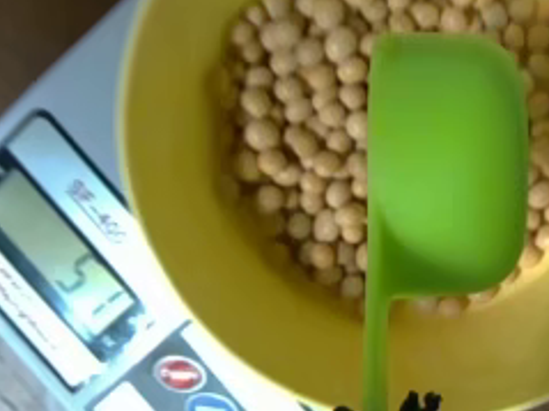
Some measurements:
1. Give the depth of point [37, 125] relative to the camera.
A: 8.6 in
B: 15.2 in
A
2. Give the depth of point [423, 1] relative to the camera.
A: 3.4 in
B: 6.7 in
B
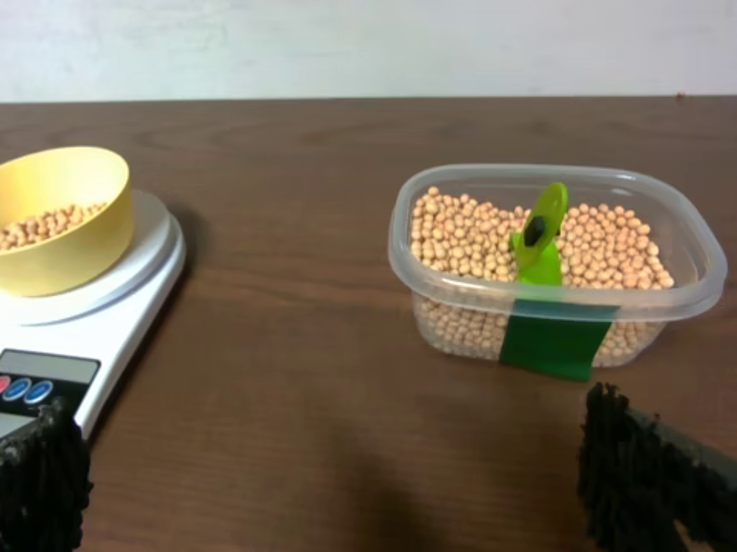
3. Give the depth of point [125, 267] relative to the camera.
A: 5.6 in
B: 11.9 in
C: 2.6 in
B
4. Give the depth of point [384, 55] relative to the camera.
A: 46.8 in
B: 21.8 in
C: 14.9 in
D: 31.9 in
B
